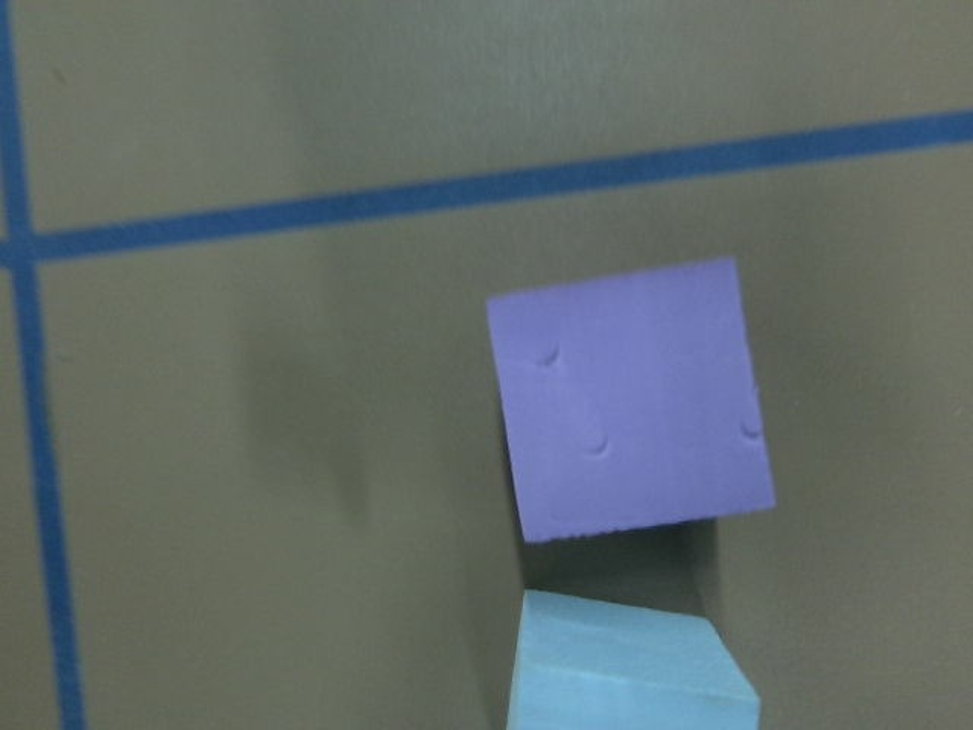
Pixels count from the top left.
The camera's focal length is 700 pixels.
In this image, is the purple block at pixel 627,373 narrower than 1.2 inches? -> No.
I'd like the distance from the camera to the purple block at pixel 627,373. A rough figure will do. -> 7 inches.
